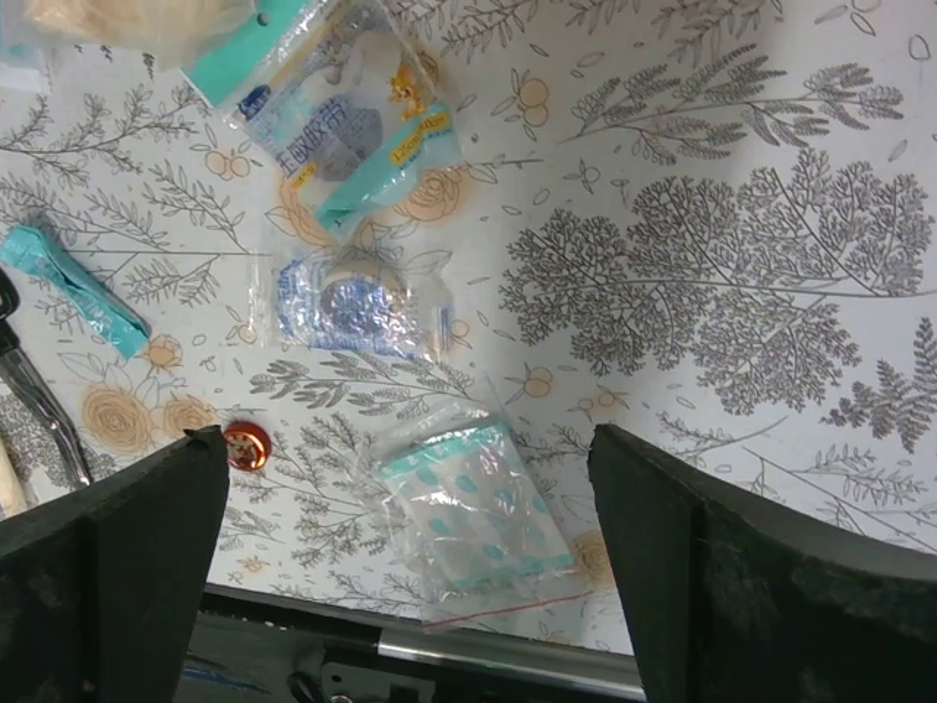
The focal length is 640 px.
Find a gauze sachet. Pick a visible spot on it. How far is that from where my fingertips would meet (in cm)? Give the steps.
Where the fingertips would meet: pixel (408, 436), depth ≈ 14.9 cm
Gauze sachet: pixel (312, 79), depth ≈ 23.0 cm
Forward = object depth - fingertip depth = 23.0 - 14.9 = 8.1 cm
Right of the fingertips ≈ -3.5 cm
Down from the fingertips ≈ -12.0 cm
Distance = √(forward² + right² + down²) = √(8.1² + (-3.5)² + (-12.0)²) = 14.9 cm
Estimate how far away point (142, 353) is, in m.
0.309
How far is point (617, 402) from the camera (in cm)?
27.7
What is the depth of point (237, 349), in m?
0.299
